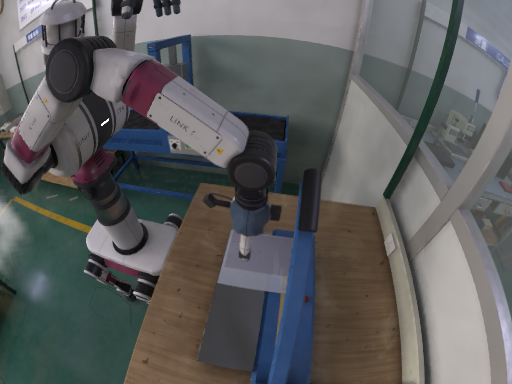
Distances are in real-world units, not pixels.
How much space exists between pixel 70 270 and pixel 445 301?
7.164 feet

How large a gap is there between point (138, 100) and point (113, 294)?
152.2 cm

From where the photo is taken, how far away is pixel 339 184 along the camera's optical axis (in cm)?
142.6

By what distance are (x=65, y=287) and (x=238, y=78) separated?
2118mm

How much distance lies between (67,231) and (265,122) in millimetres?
2021

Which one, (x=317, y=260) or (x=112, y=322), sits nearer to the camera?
(x=317, y=260)

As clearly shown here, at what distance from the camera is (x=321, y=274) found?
0.561 m

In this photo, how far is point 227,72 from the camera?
4.779ft

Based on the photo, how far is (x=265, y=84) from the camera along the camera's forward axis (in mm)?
1489

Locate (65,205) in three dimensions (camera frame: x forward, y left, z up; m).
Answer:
(1.702, 2.025, -0.143)

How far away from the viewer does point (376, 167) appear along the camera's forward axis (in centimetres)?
88.2

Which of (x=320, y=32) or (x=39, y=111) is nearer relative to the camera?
(x=39, y=111)

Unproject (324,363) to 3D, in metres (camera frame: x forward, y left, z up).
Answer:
(0.384, -0.160, -0.401)

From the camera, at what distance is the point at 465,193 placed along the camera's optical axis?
341 mm

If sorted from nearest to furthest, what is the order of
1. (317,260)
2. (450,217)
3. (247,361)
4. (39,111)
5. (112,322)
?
(39,111) < (247,361) < (450,217) < (317,260) < (112,322)

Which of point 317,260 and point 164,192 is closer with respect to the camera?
point 317,260

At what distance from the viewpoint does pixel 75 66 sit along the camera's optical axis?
18.2 centimetres

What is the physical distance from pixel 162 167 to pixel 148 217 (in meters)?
0.691

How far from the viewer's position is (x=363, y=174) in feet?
3.371

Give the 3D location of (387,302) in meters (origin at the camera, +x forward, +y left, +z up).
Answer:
(0.489, -0.374, -0.314)

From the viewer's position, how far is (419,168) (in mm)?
555

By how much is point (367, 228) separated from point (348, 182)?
619 millimetres

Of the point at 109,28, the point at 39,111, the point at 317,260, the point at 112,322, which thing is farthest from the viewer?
the point at 109,28
